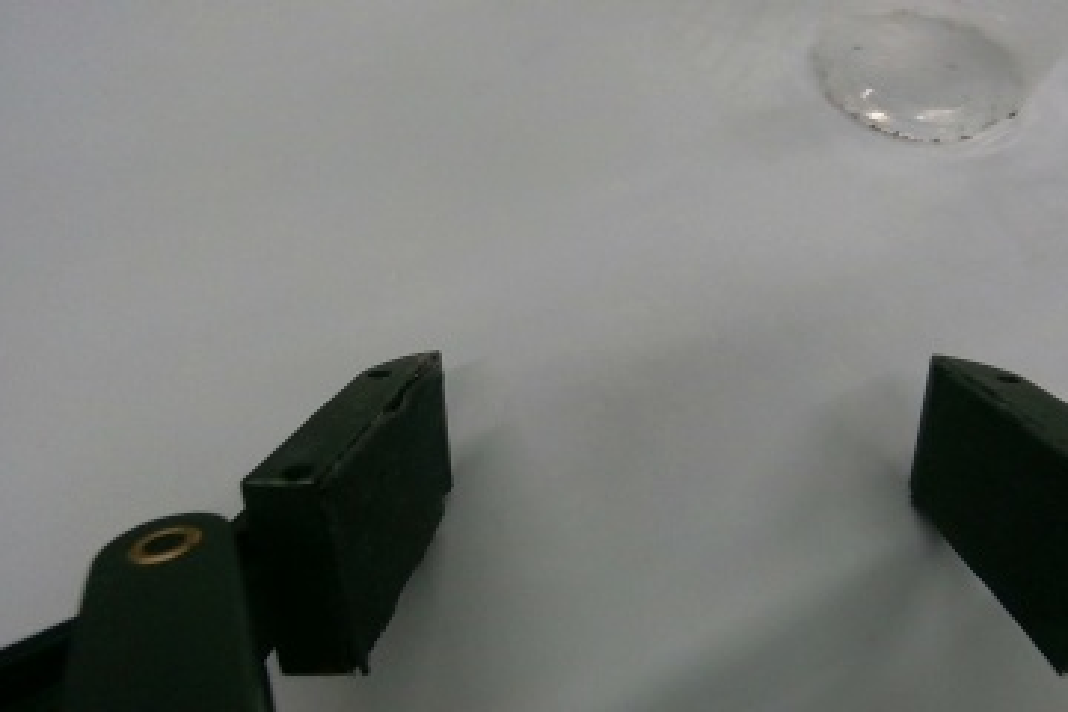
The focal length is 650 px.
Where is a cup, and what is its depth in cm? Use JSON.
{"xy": [930, 66], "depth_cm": 14.8}
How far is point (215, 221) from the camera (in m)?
0.131
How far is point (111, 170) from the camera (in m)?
0.139
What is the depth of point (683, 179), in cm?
13.6
